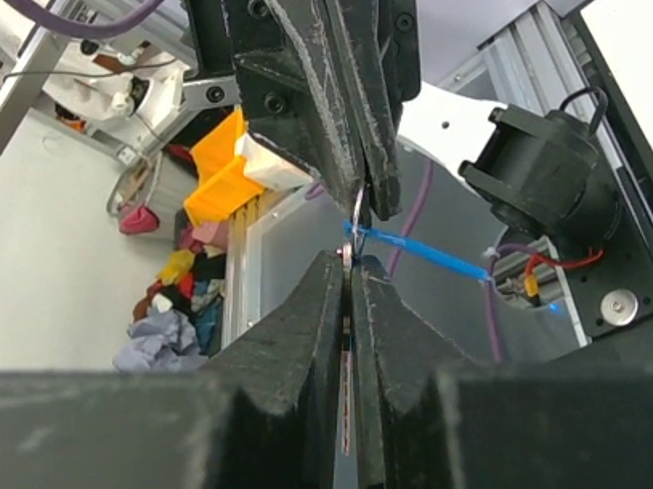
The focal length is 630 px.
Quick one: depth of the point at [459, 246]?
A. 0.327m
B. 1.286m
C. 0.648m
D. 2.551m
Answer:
C
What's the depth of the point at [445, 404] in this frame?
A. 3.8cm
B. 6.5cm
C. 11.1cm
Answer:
A
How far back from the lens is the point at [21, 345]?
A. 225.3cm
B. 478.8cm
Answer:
A
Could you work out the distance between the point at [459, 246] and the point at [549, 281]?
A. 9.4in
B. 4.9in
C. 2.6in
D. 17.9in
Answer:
B
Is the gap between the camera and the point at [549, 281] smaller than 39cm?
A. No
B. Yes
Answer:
A
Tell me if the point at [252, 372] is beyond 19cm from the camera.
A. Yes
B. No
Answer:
B
